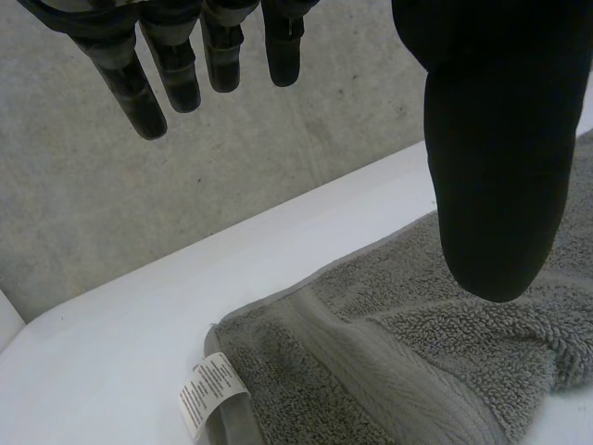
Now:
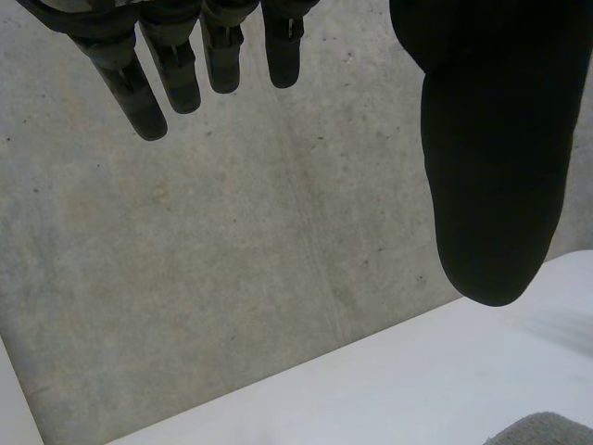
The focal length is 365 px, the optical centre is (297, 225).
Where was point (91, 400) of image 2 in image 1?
[50, 252]
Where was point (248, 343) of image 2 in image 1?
[218, 185]
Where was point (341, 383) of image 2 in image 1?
[320, 208]
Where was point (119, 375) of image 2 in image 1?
[78, 225]
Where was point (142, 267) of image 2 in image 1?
[81, 98]
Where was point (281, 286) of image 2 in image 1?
[247, 120]
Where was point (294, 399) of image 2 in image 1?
[271, 228]
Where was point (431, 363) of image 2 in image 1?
[414, 174]
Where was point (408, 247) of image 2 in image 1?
[386, 73]
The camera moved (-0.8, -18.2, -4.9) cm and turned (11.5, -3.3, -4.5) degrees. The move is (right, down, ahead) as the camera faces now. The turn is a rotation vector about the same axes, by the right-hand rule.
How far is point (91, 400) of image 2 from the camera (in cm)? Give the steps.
Same point in image 1: (50, 252)
Lens distortion: small
Corrected for the turn = (50, 252) rotated by (-11.5, 3.3, 4.5) degrees = (69, 306)
Parallax in y = 306 − 400 = -94 px
Pixels from centre = 306 − 225 = 81 px
Depth = (focal length × move down − pixels from centre × move ahead) / parallax = (365 × (-18.2) − 81 × (-4.9)) / (-94) = (-6643 − (-396.9)) / (-94) = -6246.1 / (-94) = 66.4 cm
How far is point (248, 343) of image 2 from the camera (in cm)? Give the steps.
Same point in image 1: (218, 185)
Lens distortion: small
Corrected for the turn = (218, 185) rotated by (-11.5, 3.3, 4.5) degrees = (240, 253)
Parallax in y = 253 − 343 = -90 px
Pixels from centre = 253 − 225 = 28 px
Depth = (focal length × move down − pixels from centre × move ahead) / parallax = (365 × (-18.2) − 28 × (-4.9)) / (-90) = (-6643 − (-137.2)) / (-90) = -6505.8 / (-90) = 72.3 cm
